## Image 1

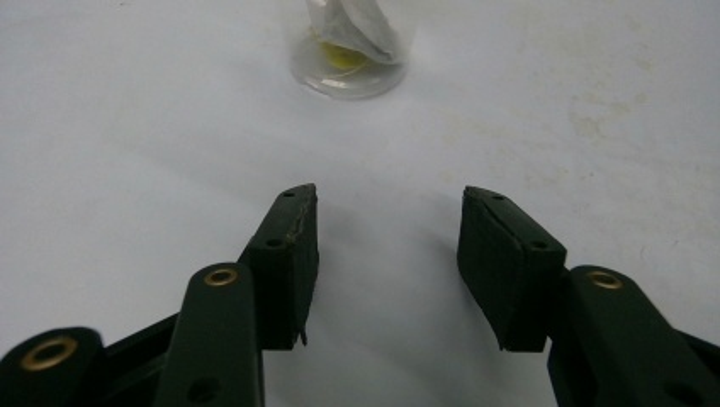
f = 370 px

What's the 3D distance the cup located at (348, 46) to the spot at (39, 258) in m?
0.118
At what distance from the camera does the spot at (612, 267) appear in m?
0.109
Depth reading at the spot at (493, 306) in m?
0.079
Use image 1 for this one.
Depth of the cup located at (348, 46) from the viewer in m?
0.132
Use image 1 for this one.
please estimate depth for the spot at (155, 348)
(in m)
0.062
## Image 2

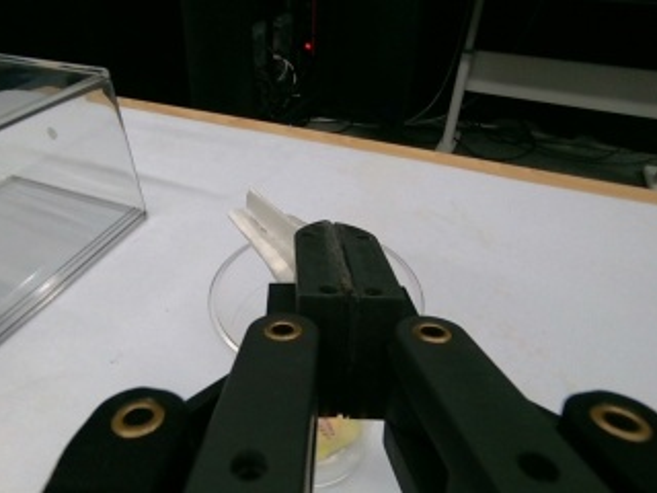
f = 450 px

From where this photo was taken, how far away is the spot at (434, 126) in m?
1.874
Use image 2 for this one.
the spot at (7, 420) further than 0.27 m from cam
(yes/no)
no
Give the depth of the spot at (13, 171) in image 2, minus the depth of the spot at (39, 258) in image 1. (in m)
0.113
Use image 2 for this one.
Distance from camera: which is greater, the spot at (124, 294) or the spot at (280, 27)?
spot at (280, 27)
